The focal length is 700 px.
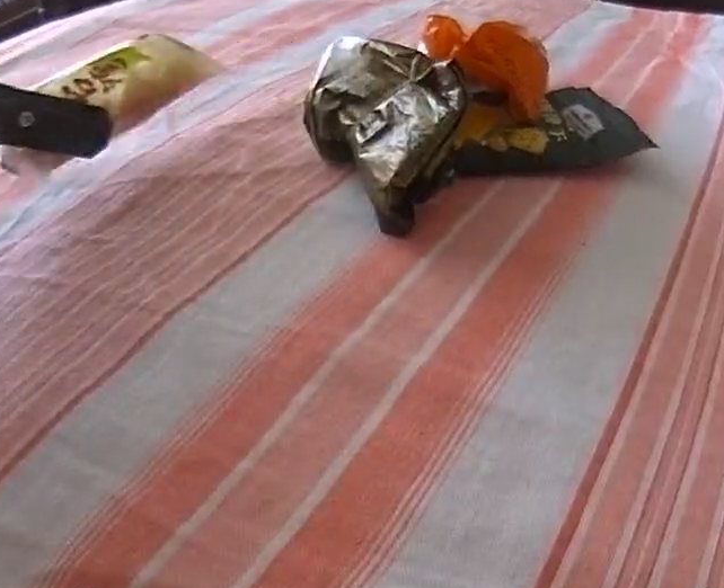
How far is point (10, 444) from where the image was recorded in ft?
0.476

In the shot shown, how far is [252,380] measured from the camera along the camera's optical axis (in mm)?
159

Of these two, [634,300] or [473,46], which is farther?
[473,46]

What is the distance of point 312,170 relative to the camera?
0.789ft

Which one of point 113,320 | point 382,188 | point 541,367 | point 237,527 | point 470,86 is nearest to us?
point 237,527

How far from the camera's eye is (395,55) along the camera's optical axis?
231mm

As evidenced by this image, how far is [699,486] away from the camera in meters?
0.127

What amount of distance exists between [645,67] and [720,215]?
0.158m

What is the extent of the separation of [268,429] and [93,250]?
0.100 metres

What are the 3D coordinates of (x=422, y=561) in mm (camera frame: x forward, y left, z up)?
(119, -11, -48)

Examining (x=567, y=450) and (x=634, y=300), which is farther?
(x=634, y=300)

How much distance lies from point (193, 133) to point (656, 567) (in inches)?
9.16

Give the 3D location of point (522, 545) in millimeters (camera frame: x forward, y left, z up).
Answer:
(120, -30, -46)

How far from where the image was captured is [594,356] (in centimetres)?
16.1

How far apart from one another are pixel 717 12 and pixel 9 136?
0.472 m

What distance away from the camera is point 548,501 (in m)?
0.128

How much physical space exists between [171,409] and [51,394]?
0.034m

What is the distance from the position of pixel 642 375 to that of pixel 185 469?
106 mm

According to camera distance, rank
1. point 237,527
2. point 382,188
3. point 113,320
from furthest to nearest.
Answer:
point 382,188 > point 113,320 > point 237,527

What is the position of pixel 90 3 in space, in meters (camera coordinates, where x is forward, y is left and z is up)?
(0.725, 0.314, 0.350)

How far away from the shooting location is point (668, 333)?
166mm

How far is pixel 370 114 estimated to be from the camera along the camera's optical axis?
0.214 m

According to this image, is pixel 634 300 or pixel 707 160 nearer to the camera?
pixel 634 300
